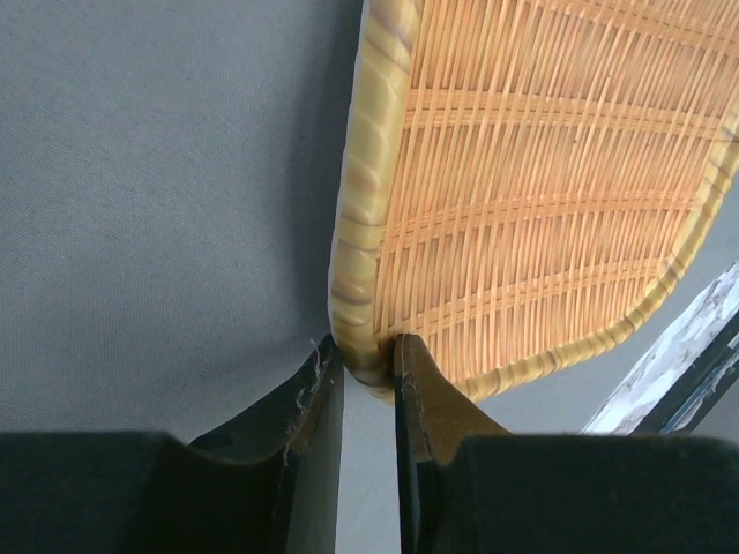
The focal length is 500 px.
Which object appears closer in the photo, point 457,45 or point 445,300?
point 457,45

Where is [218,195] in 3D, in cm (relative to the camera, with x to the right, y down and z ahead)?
(-3.5, -1.9, 12.0)

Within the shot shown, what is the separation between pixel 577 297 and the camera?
20.1cm

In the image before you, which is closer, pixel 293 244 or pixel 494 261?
pixel 293 244

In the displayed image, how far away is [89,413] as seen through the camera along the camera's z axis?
128mm

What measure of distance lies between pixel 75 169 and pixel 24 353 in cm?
4.4

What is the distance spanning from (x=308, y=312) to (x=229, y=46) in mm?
73

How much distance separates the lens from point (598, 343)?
8.45 inches

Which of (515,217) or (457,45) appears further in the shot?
(515,217)

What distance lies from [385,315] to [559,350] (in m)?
0.095

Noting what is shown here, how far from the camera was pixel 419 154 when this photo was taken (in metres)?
0.136

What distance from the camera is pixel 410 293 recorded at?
152 mm

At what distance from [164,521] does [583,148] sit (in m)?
0.173

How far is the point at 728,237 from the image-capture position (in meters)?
0.261

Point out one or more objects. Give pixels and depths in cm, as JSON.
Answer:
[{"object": "placemat", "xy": [551, 173], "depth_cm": 16.7}]

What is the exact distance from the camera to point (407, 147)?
133mm

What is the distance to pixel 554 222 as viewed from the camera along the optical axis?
0.178m

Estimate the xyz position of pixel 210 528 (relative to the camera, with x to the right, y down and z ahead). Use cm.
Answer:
(-1.3, 2.1, 4.3)
